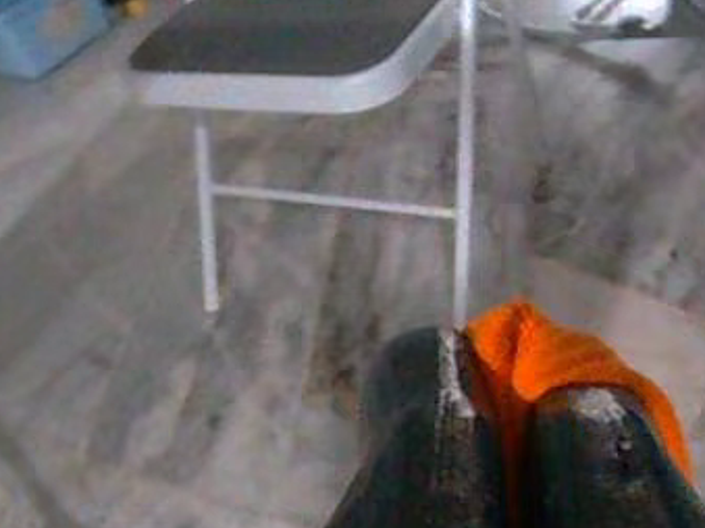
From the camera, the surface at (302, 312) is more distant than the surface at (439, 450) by 44.2 inches.
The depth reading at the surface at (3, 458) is 44.9 inches.
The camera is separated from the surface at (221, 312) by 48.6 inches.
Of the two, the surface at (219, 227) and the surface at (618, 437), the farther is the surface at (219, 227).
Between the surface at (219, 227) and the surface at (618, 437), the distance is 52.7 inches.
